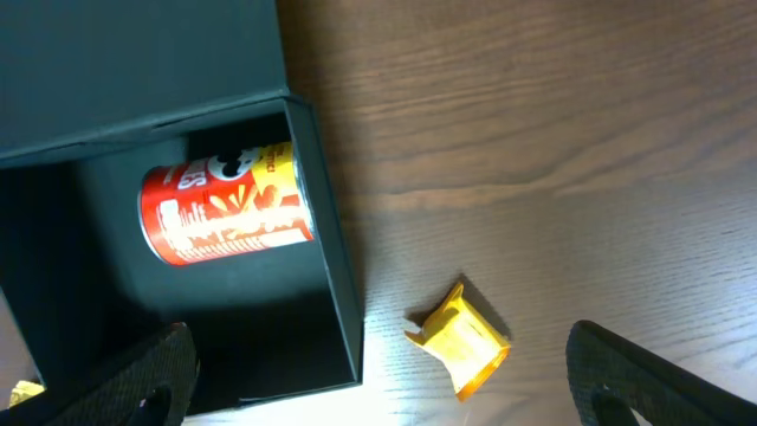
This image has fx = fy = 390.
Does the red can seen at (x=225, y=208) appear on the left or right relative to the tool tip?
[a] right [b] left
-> b
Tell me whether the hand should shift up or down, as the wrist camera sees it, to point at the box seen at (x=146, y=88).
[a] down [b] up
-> b
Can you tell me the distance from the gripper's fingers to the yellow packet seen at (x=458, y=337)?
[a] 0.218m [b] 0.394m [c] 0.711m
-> a
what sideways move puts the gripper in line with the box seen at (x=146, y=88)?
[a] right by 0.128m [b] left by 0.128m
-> b
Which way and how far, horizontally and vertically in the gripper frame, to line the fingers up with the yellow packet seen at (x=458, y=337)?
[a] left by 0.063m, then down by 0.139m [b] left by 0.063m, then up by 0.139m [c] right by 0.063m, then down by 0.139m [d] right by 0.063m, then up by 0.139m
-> c
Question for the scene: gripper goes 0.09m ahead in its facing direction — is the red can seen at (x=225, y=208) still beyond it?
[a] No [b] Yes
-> b
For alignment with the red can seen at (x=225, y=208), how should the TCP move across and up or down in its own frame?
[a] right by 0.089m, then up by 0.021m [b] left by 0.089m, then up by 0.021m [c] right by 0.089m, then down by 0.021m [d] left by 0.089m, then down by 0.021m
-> d
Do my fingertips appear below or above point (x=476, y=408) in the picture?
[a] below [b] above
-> b
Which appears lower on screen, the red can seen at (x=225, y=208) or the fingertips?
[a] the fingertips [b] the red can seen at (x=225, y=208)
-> a
